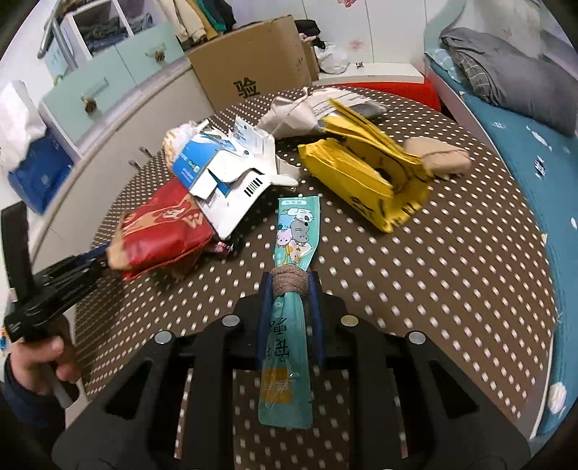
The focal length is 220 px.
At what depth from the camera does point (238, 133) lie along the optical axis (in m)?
0.20

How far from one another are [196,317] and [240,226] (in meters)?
0.08

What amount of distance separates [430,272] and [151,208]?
22.5 cm

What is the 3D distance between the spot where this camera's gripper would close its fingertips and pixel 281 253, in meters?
0.02

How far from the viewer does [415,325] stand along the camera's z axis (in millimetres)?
106

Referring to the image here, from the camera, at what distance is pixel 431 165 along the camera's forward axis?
14.6cm

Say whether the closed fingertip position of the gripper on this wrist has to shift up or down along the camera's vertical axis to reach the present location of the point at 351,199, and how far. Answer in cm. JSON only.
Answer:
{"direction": "up", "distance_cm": 5.2}

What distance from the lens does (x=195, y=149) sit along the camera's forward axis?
0.614 ft

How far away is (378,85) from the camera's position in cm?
102.5

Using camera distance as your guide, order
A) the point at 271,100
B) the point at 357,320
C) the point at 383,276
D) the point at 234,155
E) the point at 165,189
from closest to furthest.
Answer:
1. the point at 357,320
2. the point at 383,276
3. the point at 234,155
4. the point at 165,189
5. the point at 271,100

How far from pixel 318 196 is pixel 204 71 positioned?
997mm

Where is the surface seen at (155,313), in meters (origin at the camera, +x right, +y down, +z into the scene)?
(-0.117, 0.078, 0.155)

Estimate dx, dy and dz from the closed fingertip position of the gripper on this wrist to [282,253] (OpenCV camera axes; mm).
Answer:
(-6, -17, 14)

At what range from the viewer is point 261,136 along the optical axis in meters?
0.18

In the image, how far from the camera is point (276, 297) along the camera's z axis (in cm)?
11.2

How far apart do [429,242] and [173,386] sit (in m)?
0.16

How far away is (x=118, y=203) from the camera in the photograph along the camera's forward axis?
29.2 cm

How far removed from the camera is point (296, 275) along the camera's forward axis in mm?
116

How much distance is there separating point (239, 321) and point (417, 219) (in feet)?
0.45

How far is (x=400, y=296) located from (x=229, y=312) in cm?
11.4

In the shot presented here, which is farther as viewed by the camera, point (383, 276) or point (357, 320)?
point (383, 276)

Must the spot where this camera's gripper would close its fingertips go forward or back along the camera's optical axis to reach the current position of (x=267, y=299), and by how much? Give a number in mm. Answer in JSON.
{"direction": "back", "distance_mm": 36}

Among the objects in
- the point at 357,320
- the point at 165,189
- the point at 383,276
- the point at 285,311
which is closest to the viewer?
the point at 357,320

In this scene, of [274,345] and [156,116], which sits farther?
[156,116]

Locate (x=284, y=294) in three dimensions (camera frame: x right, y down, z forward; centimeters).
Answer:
(-0.3, 3.7, 11.2)

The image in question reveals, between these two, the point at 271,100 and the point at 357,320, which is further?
the point at 271,100

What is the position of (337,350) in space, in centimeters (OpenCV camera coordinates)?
(1.6, 4.3, 6.5)
